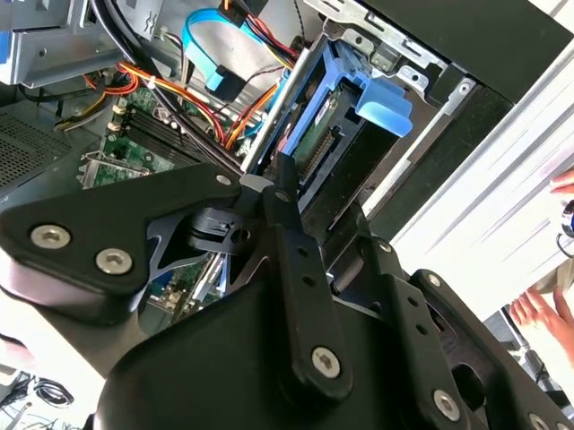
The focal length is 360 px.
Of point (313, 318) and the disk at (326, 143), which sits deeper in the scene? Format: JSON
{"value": "disk at (326, 143)"}

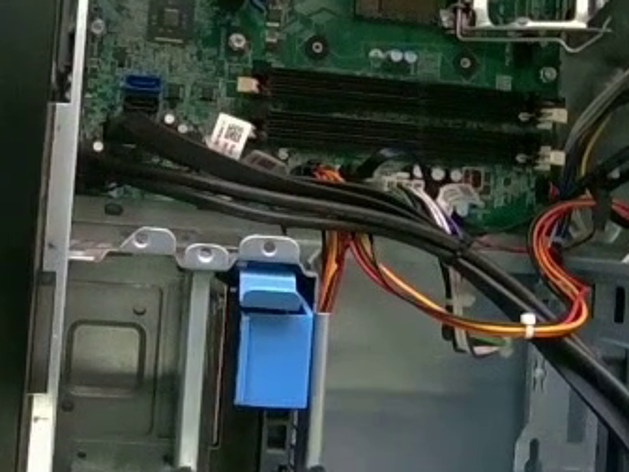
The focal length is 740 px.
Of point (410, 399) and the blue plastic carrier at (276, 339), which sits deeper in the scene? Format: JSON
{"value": "point (410, 399)"}

